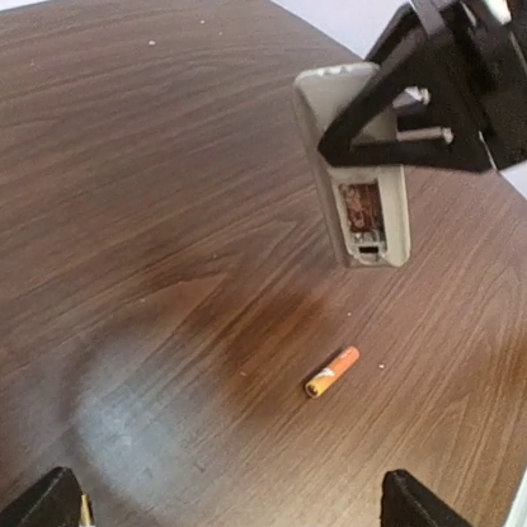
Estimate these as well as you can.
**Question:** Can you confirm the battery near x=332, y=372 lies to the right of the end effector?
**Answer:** yes

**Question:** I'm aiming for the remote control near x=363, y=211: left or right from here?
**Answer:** right

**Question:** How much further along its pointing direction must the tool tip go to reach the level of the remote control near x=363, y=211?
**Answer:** about 15.4 centimeters

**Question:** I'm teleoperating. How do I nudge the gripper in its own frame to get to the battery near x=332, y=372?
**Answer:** 6.2 centimeters to the right / 7.0 centimeters down / 13.9 centimeters forward

